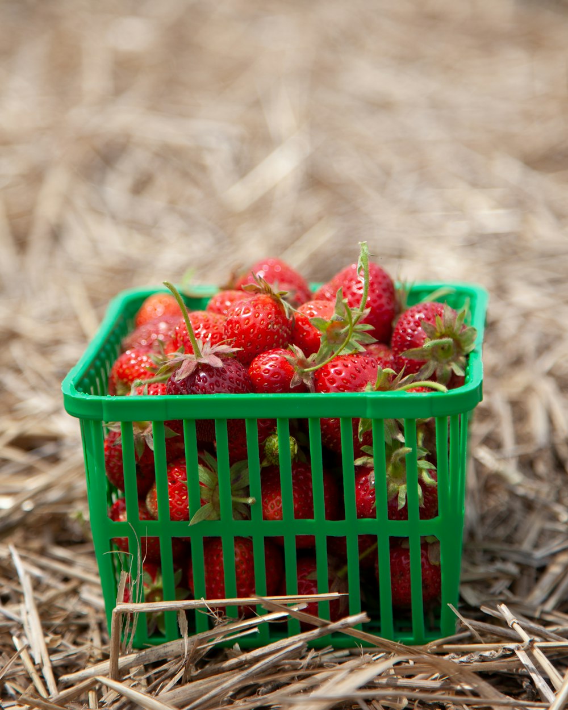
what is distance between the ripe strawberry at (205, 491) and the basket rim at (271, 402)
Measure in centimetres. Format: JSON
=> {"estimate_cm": 3.4}
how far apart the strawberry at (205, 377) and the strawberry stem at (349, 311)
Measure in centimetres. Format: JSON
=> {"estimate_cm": 4.5}
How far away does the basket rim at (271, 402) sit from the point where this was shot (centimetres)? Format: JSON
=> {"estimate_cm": 33.1}
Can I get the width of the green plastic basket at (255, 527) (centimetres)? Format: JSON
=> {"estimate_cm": 11.1}
